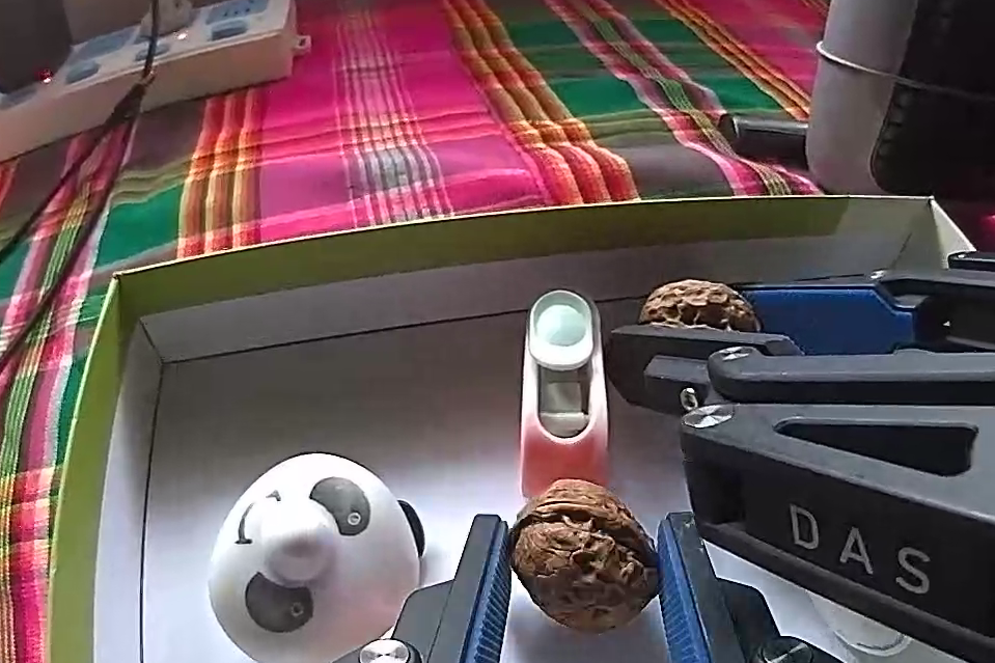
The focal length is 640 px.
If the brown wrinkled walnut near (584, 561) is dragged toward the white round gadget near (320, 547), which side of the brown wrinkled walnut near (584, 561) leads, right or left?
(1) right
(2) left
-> (2) left
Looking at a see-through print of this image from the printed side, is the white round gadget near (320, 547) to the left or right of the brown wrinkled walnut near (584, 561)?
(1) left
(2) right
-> (1) left
